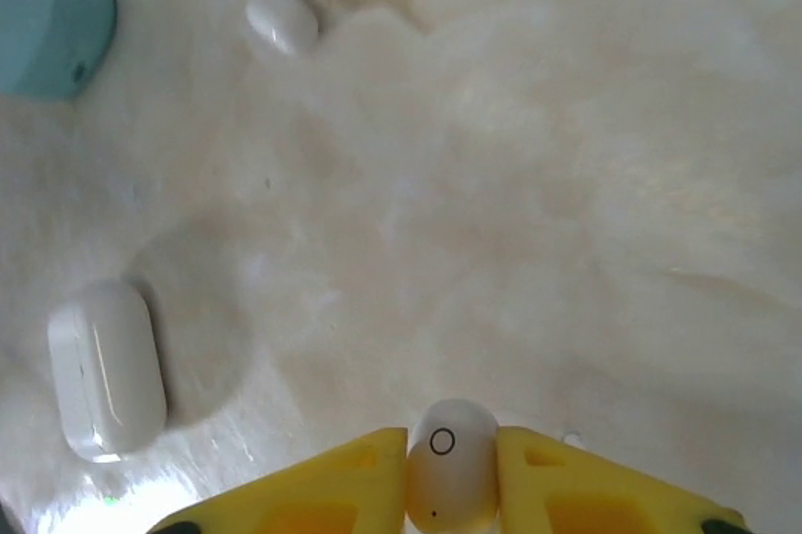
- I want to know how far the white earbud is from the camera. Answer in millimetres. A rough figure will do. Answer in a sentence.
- The camera's distance to the white earbud comes out to 87 millimeters.
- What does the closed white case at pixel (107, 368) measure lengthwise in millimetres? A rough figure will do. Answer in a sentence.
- Measured along its longest side, the closed white case at pixel (107, 368) is about 58 millimeters.
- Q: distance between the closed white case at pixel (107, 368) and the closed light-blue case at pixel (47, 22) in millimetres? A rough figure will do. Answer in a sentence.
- Measured point to point, the closed white case at pixel (107, 368) and the closed light-blue case at pixel (47, 22) are 118 millimeters apart.
